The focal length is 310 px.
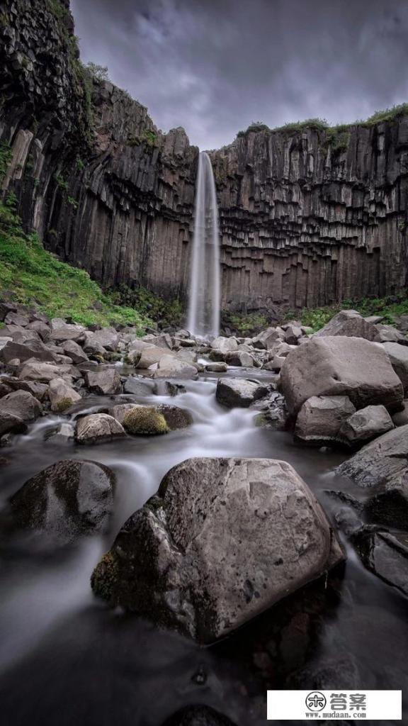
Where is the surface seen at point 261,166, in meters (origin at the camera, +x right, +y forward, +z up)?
(4.78, 25.91, 16.23)

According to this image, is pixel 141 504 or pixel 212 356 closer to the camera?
pixel 141 504

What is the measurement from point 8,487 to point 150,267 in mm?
23307

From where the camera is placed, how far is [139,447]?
365cm

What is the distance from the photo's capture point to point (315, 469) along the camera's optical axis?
3174 millimetres

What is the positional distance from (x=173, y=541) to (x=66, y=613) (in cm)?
69

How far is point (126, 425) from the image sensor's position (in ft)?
13.2

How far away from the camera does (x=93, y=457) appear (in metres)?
3.27

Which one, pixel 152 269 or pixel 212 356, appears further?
pixel 152 269

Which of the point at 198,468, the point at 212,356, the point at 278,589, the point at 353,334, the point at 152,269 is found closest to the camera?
the point at 278,589

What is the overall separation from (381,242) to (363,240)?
140 cm

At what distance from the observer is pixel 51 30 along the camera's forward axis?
14031 millimetres

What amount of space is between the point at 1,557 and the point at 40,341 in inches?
277

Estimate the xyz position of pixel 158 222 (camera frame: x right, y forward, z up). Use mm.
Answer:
(-3622, 24781, 11091)

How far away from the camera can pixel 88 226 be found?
19844 millimetres

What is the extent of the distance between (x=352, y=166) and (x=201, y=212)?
42.4 feet

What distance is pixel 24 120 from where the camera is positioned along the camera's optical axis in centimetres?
1446

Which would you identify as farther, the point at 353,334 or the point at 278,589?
the point at 353,334

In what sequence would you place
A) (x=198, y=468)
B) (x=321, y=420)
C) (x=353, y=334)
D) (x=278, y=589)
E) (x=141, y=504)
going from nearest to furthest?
(x=278, y=589) → (x=198, y=468) → (x=141, y=504) → (x=321, y=420) → (x=353, y=334)

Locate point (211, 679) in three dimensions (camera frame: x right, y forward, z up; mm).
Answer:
(33, 1388, -1404)

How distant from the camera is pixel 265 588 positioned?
159cm

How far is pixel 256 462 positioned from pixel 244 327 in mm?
24878

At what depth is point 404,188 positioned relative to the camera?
80.4 feet
